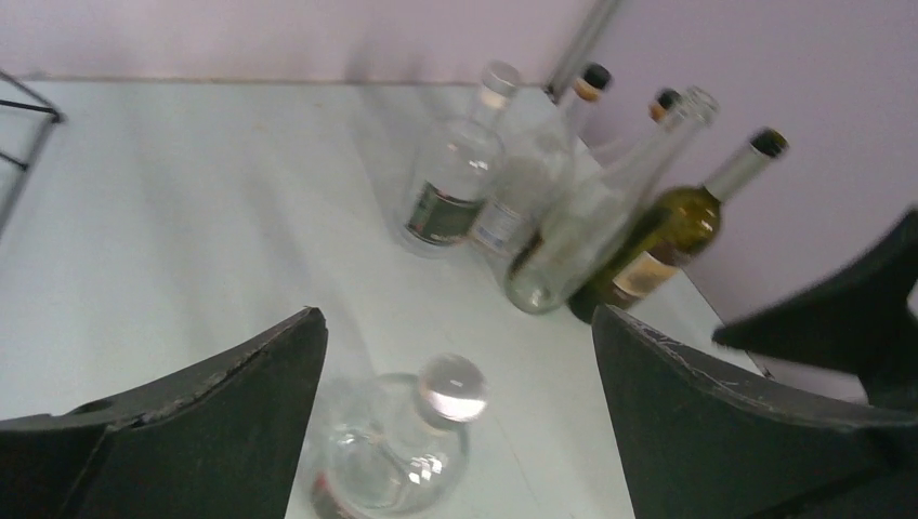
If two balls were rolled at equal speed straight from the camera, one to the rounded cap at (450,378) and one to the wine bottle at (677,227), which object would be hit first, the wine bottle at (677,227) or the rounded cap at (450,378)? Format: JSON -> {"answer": "the rounded cap"}
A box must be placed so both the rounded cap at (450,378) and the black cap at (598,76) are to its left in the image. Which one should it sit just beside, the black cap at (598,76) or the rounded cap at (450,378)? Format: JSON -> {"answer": "the black cap"}
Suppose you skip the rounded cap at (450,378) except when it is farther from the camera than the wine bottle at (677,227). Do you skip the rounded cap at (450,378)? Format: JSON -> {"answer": "yes"}
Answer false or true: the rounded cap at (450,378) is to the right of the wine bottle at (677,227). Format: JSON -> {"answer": "false"}
